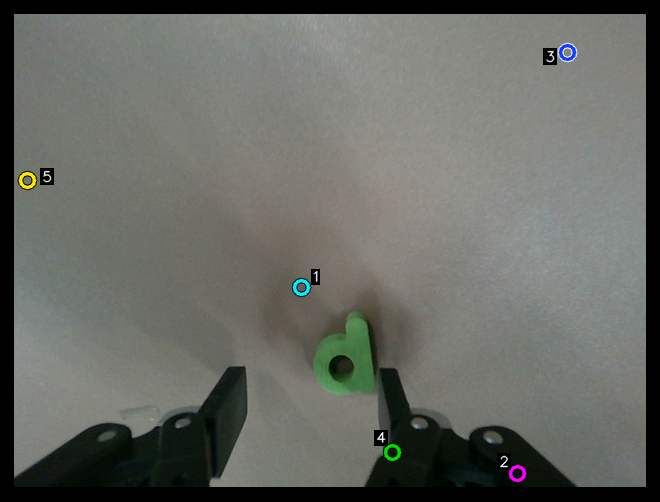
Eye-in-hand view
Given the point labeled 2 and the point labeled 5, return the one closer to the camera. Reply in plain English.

The point labeled 2 is closer to the camera.

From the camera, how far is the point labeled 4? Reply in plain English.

Depth: 9.4 centimetres.

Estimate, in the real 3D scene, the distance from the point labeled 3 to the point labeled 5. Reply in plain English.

Around 21.3 centimetres, point to point.

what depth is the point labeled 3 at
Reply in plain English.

Depth: 13.3 centimetres.

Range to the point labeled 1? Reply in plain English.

Looks like 15.9 centimetres.

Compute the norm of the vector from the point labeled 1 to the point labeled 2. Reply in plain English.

approx 9.6 centimetres

